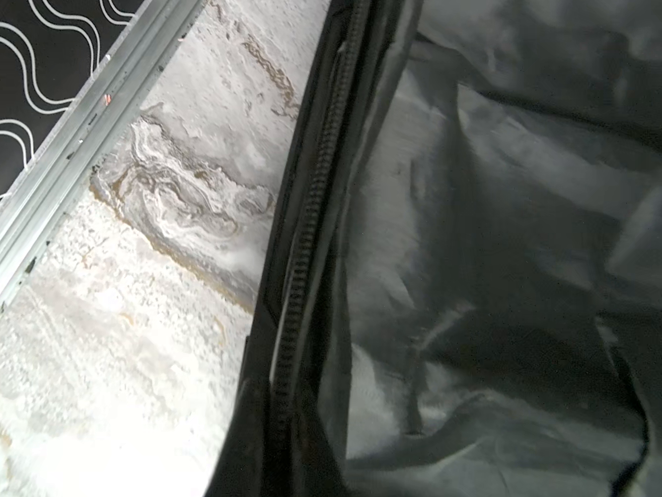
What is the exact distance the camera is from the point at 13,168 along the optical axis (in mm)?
195

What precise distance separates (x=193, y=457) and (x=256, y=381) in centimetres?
12.8

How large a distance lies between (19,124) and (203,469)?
0.228 m

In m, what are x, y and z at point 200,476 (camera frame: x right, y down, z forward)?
(-0.071, 0.113, 0.179)

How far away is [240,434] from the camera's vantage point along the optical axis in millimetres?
72

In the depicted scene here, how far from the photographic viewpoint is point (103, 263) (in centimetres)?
17.7

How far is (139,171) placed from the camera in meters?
0.186

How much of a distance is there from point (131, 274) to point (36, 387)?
72mm

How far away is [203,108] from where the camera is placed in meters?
0.199

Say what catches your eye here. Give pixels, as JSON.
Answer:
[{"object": "zippers", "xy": [317, 178]}]

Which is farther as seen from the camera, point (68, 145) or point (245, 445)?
point (68, 145)

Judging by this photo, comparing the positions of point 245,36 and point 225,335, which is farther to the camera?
point 245,36

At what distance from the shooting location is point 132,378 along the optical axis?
6.91 inches

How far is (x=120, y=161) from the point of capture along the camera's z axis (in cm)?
18.5

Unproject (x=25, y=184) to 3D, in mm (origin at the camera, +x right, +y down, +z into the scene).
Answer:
(-206, -40, 195)

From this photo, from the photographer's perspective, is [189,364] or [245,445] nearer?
[245,445]

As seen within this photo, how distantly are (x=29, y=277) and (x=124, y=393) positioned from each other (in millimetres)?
83

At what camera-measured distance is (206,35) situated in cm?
20.4
